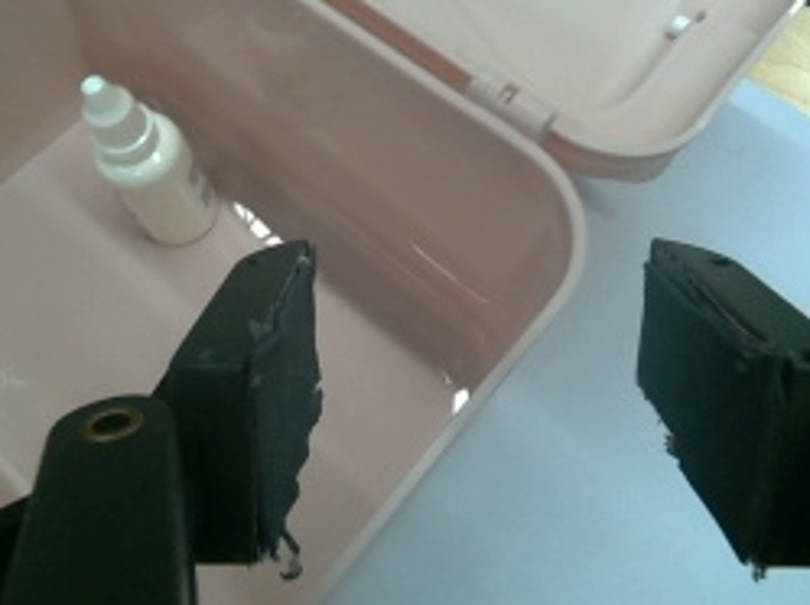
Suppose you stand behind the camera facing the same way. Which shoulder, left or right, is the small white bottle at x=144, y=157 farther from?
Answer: Right.
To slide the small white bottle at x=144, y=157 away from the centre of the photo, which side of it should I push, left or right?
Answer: Right.
